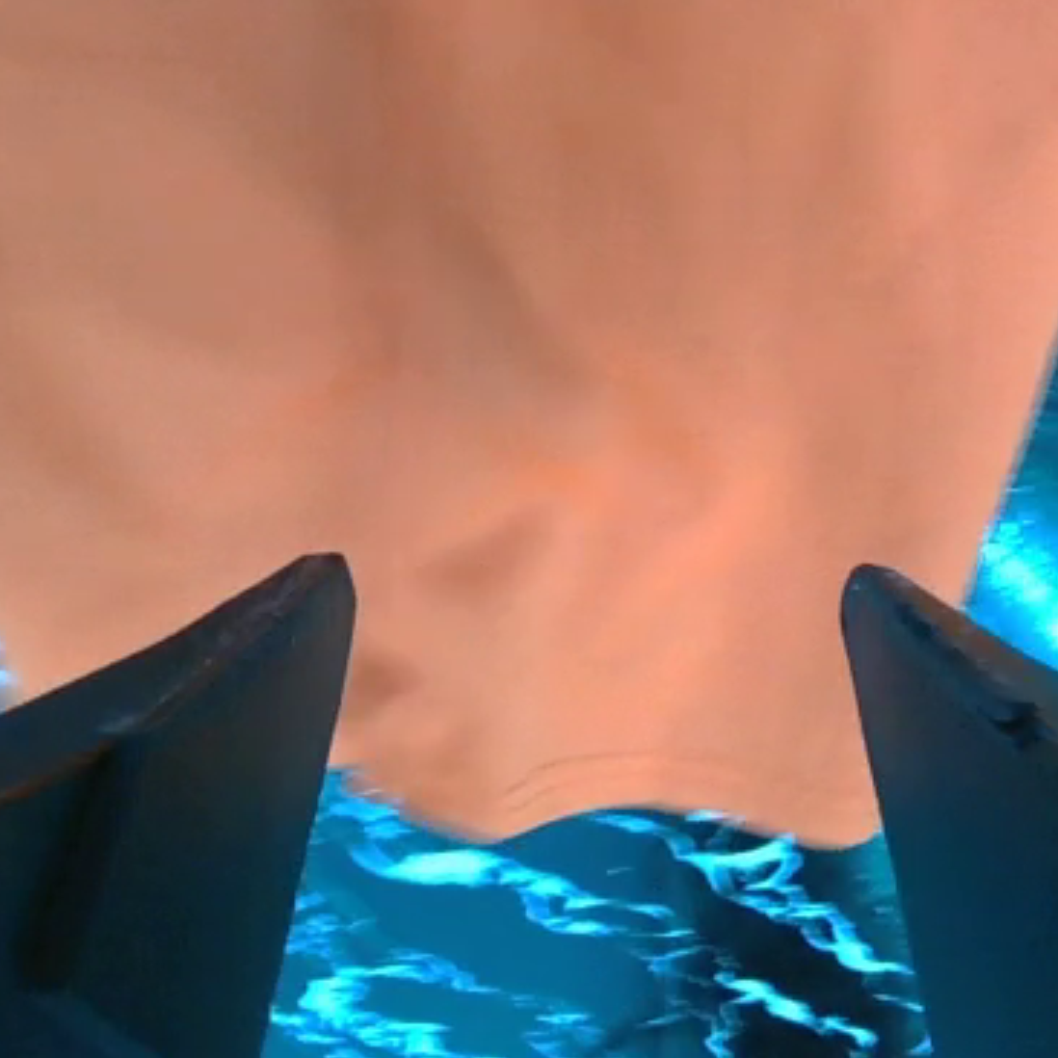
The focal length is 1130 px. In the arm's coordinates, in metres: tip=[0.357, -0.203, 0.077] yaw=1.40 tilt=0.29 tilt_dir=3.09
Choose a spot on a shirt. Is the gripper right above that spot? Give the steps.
Shirt: at (521, 255)
Spot straight below the gripper: (613, 364)
Error right in the image ~ -0.016 m
Error up in the image ~ 0.020 m
Image right, in the arm's axes = (cos(yaw), sin(yaw)) = (cos(1.40), sin(1.40)) = (0.170, 0.985)
Image up, in the arm's axes = (-sin(yaw), cos(yaw)) = (-0.985, 0.170)
Move = error right * image right + error up * image up = -0.016 * (0.170, 0.985) + 0.020 * (-0.985, 0.170) = (-0.022, -0.012) m
New position = tip + move = (0.357, -0.203) + (-0.022, -0.012) = (0.335, -0.215) m
Length of the move = sqrt((-0.022)**2 + (-0.012)**2) = 0.025 m
Lined up (within 0.02 m)? 0.025 >= 0.02, so no
